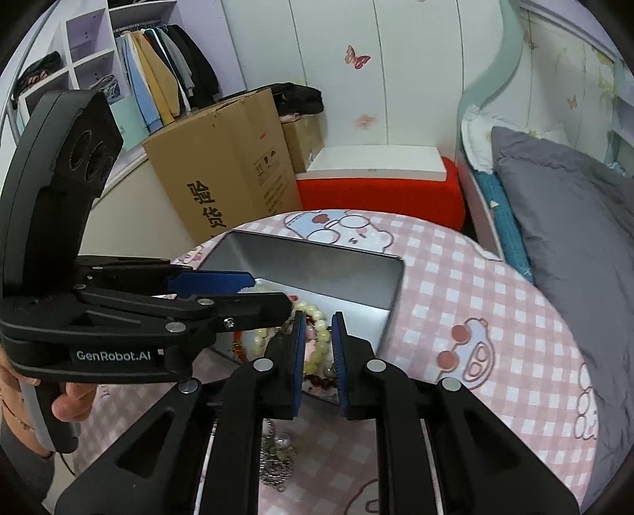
Question: Say the depth of the spot at pixel x=350, y=305.
[a] 201 mm
[b] 110 mm
Answer: a

Question: Say how far the spot at pixel x=350, y=305 is from the spot at pixel x=500, y=153.
[a] 4326 mm
[b] 967 mm
[c] 2625 mm
[d] 1593 mm
Answer: b

Question: Checking: how far is the spot at pixel x=120, y=246 from the spot at pixel x=340, y=118?
[a] 1769 mm
[b] 2650 mm
[c] 1181 mm
[d] 788 mm
Answer: c

Question: Please tell me whether the spot at pixel x=340, y=118 or the spot at pixel x=258, y=188 is farther from the camera.
[a] the spot at pixel x=258, y=188
[b] the spot at pixel x=340, y=118
Answer: b

Question: Which is closer to the camera if you compare the spot at pixel x=500, y=153 and the spot at pixel x=230, y=112?
[a] the spot at pixel x=230, y=112
[b] the spot at pixel x=500, y=153
Answer: a

Question: distance from camera to the spot at pixel x=120, y=246?
[a] 457 mm
[b] 704 mm
Answer: b

